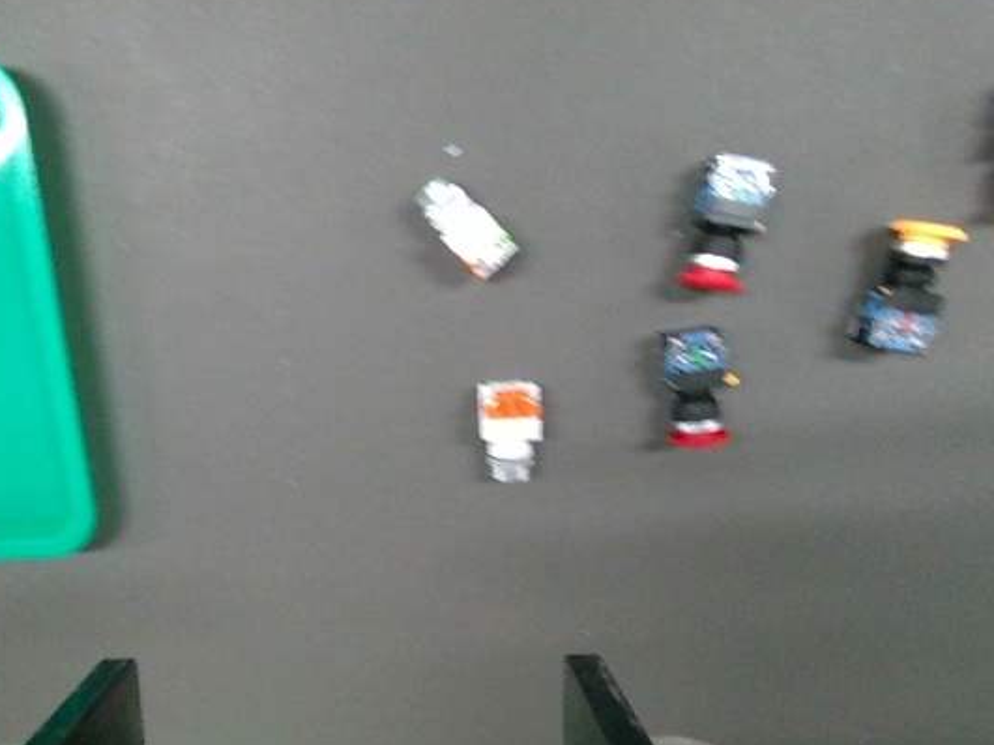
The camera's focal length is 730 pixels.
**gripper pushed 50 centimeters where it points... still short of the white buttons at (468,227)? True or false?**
false

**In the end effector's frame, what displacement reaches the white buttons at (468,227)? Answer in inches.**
It's 2.0 inches right, 6.3 inches up and 11.3 inches forward in the gripper's frame.

